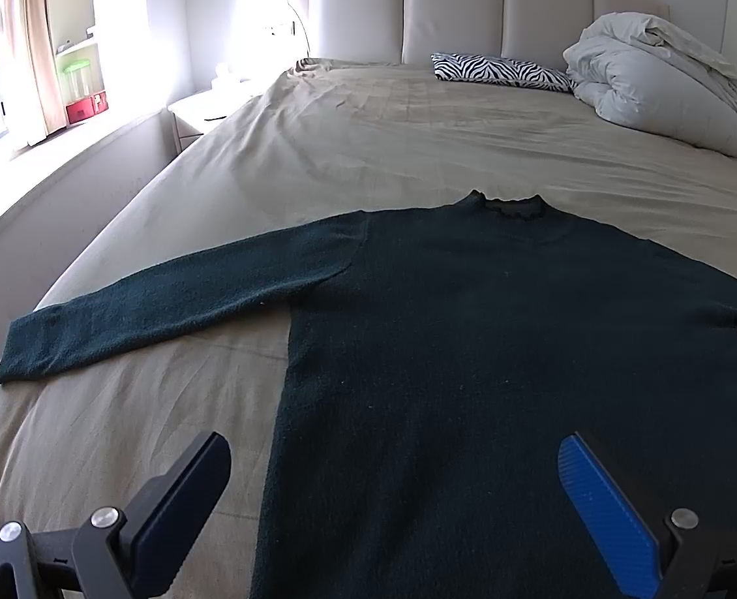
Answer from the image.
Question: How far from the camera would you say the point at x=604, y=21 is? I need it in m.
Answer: Around 1.052 m.

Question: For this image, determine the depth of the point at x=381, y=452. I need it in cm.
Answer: It's about 26.2 cm away.

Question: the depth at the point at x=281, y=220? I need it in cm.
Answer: The camera is 50.6 cm from the point at x=281, y=220.

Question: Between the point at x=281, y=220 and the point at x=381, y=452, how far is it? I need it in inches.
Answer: Estimated: 13.5 in.

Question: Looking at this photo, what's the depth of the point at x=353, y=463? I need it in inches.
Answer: It's about 10.1 in away.

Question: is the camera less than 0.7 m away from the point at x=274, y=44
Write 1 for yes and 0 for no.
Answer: 0

